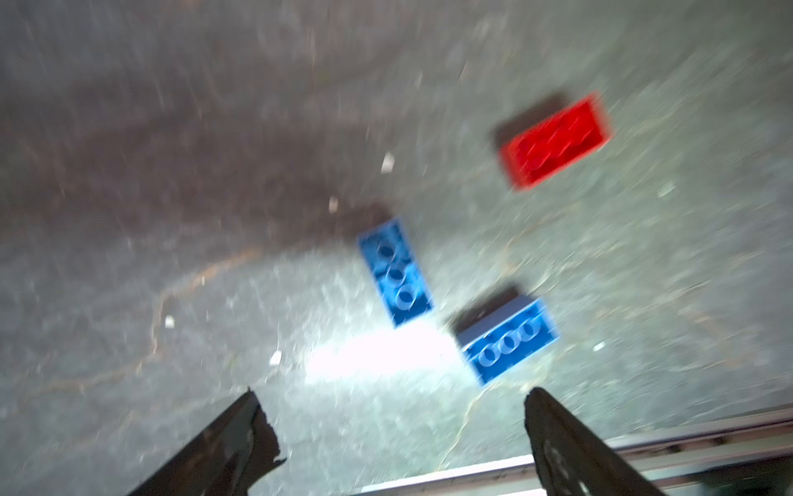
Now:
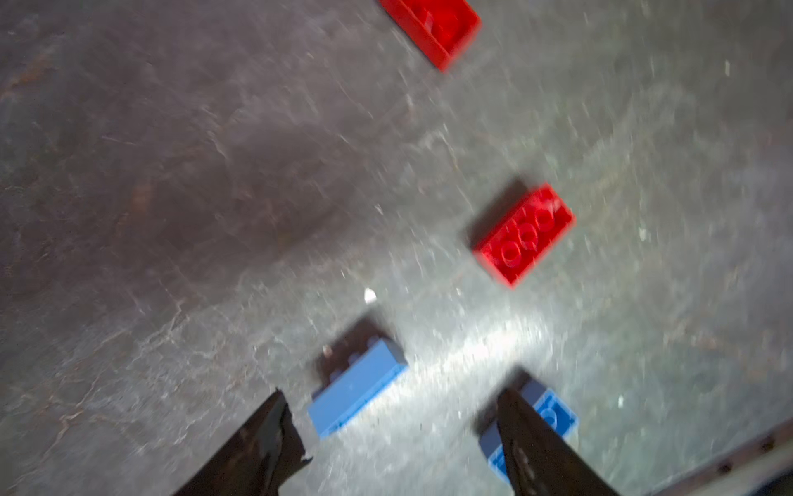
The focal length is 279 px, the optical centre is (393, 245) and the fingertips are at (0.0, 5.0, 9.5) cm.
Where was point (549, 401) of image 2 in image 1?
[534, 310]
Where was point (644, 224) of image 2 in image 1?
[671, 183]
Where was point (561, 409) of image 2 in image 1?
[544, 324]
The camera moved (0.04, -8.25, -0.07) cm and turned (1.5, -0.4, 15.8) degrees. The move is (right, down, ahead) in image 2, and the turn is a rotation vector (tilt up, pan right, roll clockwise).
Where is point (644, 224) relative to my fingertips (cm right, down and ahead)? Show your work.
In image 1: (671, 183)
Lens distortion: small
Corrected for the turn = (671, 183) rotated by (-1.5, 0.4, -15.8) degrees = (646, 117)
Shift in y = 117 − 224 = -107 px
Pixels from centre = 117 − 245 = -128 px
Depth = (focal length × move down − pixels from centre × move ahead) ÷ shift = (279 × (-8.25) − (-128) × (-0.07)) ÷ (-107) = (-2301.75 − 8.96) ÷ (-107) = -2310.71 ÷ (-107) = 21.6 cm
Right of the camera = (x − centre x) × depth ÷ focal length = (644 − 393) × 21.6 ÷ 279 = 19.4 cm
Down from the camera = (y − centre y) × depth ÷ focal length = (224 − 245) × 21.6 ÷ 279 = -1.6 cm
Offset = (right, down, depth) − fingertips = (19.4, -1.6, 21.6) − (0.0, 5.0, 9.5) = (19.4, -6.6, 12.1) cm
Would the fingertips close on that exact spot? no
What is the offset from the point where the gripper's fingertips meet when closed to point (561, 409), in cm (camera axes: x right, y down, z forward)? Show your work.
In image 1: (544, 324)
Lens distortion: small
Corrected for the turn = (544, 324) rotated by (-1.5, 0.4, -15.8) degrees = (564, 287)
Shift in y = 287 − 409 = -122 px
Pixels from centre = 287 − 245 = 42 px
Depth = (focal length × move down − pixels from centre × move ahead) ÷ shift = (279 × (-8.25) − 42 × (-0.07)) ÷ (-122) = (-2301.75 − (-2.94)) ÷ (-122) = -2298.81 ÷ (-122) = 18.8 cm
Right of the camera ≈ 11.3 cm
Down from the camera ≈ 10.3 cm
Offset = (right, down, depth) − fingertips = (11.3, 10.3, 18.8) − (0.0, 5.0, 9.5) = (11.3, 5.3, 9.3) cm
Would the fingertips close on that exact spot? no
